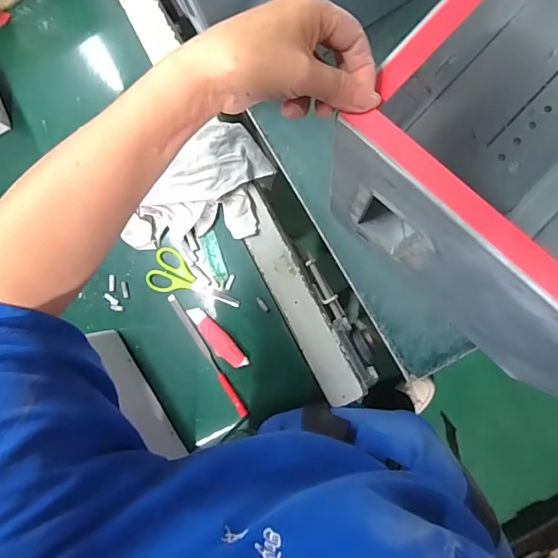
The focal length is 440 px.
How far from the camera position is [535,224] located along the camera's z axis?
1.790 feet

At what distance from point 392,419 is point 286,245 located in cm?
24.2

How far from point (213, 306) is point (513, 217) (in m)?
0.39

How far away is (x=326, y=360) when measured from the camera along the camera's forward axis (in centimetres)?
55.8

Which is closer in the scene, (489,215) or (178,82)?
(178,82)

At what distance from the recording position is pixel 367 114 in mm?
263

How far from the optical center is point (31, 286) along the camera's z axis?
0.794 ft

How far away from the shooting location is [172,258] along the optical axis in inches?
23.29

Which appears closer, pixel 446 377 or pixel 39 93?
pixel 39 93

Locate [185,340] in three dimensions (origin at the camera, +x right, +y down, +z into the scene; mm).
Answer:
(-124, 81, 584)

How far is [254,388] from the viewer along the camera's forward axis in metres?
0.57

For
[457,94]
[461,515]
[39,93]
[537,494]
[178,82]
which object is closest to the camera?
[178,82]

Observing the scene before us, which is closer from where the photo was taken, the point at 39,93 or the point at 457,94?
the point at 457,94

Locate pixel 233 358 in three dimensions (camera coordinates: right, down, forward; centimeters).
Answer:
(-5.9, 10.1, 56.7)

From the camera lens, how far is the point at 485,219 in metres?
0.26

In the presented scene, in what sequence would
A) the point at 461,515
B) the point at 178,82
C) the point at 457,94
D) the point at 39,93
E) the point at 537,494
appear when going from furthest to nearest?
the point at 537,494, the point at 39,93, the point at 457,94, the point at 461,515, the point at 178,82

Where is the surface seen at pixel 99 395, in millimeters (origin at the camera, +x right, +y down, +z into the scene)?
(-117, 75, 288)

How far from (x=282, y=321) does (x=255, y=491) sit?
287 mm

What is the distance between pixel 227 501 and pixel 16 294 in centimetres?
17.5

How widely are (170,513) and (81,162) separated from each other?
197 mm

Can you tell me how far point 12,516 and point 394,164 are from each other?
10.41 inches

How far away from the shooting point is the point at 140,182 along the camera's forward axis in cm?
25.4

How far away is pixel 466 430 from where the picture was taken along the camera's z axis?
131.4 cm
